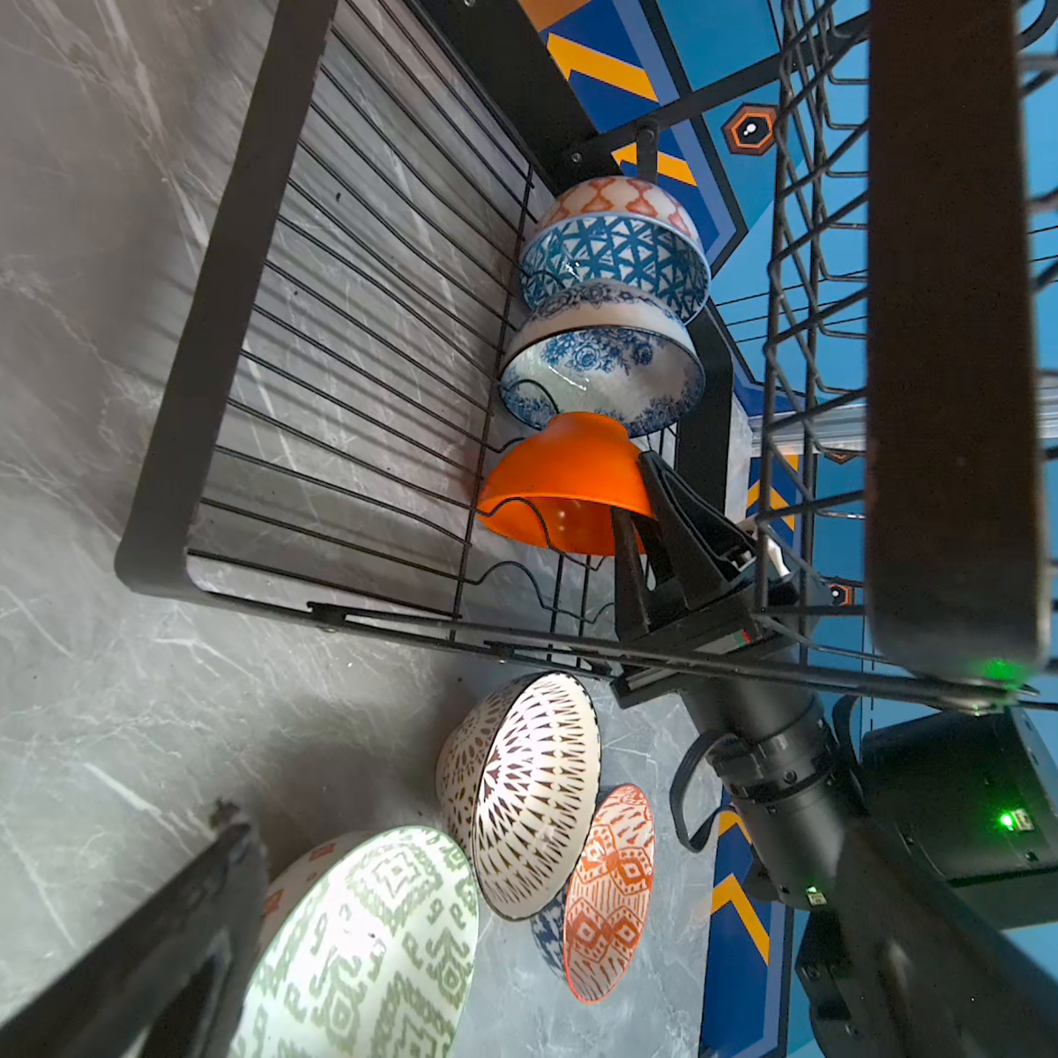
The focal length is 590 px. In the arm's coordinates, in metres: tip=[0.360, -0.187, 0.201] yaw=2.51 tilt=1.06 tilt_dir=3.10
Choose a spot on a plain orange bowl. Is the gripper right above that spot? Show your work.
Plain orange bowl: pixel (556, 487)
Where the gripper would land: (79, 699)
Gap right in the picture ≈ 0.155 m
Gap up in the picture ≈ 0.073 m
Picture right, in the arm's axes = (cos(yaw), sin(yaw)) = (cos(2.51), sin(2.51)) = (-0.807, 0.590)
Picture up, in the arm's axes = (-sin(yaw), cos(yaw)) = (-0.590, -0.807)
Move = gap right × picture right + gap up × picture up = 0.155 × (-0.807, 0.590) + 0.073 × (-0.590, -0.807) = (-0.168, 0.033) m
Goal = tip + move = (0.360, -0.187) + (-0.168, 0.033) = (0.192, -0.154) m
Distance to move = √((-0.168)² + 0.033²) = 0.171 m
Lined up (within 0.02 m)? 0.171 ≥ 0.02, so no
